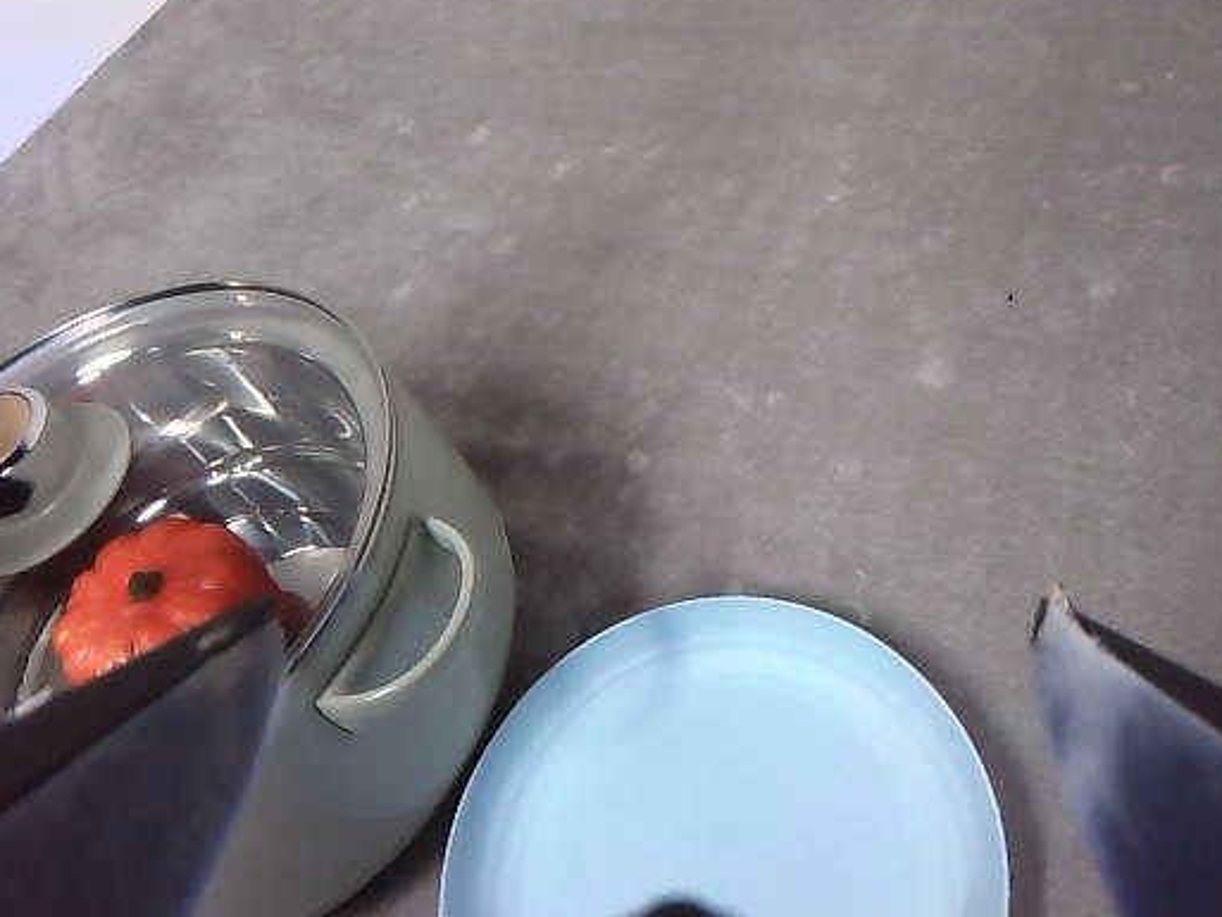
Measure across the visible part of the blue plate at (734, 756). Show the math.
True size ≈ 19.2 cm
Opposite edges: (465, 795), (992, 795)
Size in pixels = 992 − 465 = 527 px
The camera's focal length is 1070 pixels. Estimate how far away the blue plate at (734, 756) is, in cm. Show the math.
Depth = focal length × true size / size in pixels = 1070 × 19.2 / 527 = 39.0 cm
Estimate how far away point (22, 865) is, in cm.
8.2
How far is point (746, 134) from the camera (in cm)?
63.5
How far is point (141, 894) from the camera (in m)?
0.098
